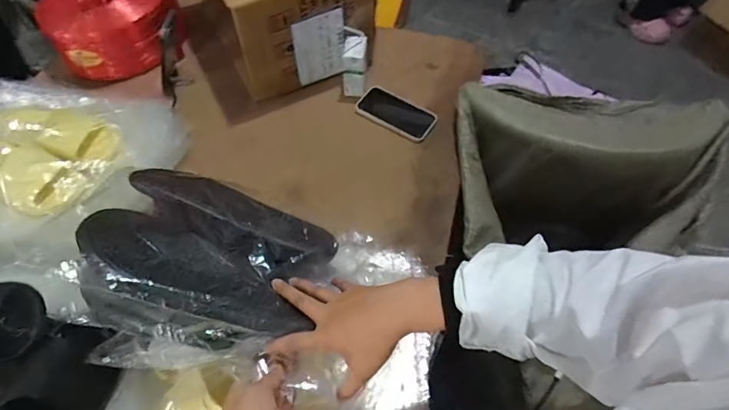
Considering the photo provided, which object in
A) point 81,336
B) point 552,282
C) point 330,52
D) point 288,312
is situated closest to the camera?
point 552,282

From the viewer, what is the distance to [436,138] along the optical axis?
3.306 ft

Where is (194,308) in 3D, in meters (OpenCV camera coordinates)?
(-0.163, 0.099, 0.425)

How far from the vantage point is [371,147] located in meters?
0.917

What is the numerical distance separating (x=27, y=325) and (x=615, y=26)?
201.8 centimetres

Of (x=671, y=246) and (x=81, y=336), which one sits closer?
(x=81, y=336)

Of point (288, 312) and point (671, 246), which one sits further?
point (671, 246)

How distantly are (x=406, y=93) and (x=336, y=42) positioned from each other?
0.204 meters

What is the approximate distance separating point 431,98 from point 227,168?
0.476 m

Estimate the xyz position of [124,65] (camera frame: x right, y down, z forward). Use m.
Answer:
(-0.512, -0.297, 0.947)

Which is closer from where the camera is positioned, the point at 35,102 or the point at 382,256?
the point at 382,256

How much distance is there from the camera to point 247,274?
1.598ft

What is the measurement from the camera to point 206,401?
0.509 metres

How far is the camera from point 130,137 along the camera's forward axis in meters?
0.813

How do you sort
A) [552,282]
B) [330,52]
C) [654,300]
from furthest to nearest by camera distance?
1. [330,52]
2. [552,282]
3. [654,300]

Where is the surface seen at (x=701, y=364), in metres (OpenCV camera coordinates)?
(0.190, 0.090, 0.250)

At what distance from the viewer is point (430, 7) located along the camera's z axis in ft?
6.843

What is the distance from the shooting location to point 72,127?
78.1 centimetres

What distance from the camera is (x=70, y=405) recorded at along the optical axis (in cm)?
55.8

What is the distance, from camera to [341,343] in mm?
424

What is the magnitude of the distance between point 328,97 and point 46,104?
548 mm

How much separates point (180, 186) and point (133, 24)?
22.75 inches

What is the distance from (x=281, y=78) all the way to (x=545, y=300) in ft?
2.287
